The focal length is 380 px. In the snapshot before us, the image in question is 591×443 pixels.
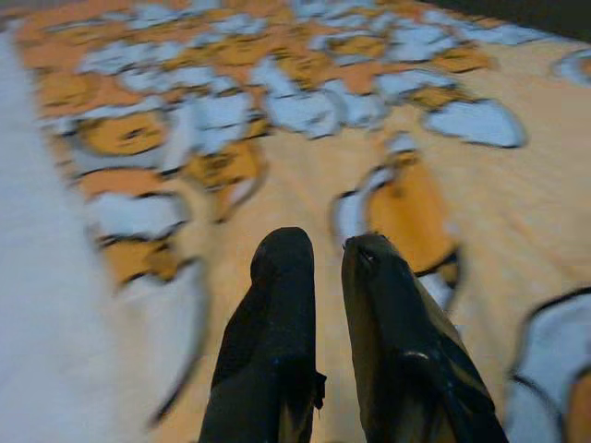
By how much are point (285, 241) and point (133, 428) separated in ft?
0.70

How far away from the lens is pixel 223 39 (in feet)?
2.45

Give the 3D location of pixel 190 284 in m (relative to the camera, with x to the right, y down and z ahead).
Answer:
(-0.088, 0.050, 0.309)

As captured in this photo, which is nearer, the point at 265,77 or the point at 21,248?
the point at 21,248

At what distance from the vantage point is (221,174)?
39.8cm

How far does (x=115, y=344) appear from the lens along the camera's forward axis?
0.27m

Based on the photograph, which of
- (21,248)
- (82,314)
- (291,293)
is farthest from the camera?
(21,248)

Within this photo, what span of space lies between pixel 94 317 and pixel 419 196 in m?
0.29

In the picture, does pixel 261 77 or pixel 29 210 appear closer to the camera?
pixel 29 210

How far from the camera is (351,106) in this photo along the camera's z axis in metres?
0.47

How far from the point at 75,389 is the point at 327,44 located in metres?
0.65

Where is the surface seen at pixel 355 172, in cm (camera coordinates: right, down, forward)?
(5.6, -5.1, 37.2)

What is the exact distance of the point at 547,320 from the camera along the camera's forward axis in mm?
275

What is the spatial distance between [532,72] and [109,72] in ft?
2.18

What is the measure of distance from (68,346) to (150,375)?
0.07 m

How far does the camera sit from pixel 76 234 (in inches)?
14.05

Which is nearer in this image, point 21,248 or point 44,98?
point 21,248

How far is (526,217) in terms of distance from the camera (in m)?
0.34

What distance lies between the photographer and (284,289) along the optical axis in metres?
0.07

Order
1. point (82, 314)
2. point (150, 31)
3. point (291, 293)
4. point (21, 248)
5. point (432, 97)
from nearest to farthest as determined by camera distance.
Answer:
point (291, 293) → point (82, 314) → point (21, 248) → point (432, 97) → point (150, 31)

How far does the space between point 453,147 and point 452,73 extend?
0.22m

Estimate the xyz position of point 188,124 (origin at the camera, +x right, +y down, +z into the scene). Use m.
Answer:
(-0.139, -0.127, 0.478)

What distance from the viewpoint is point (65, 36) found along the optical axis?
0.79 m
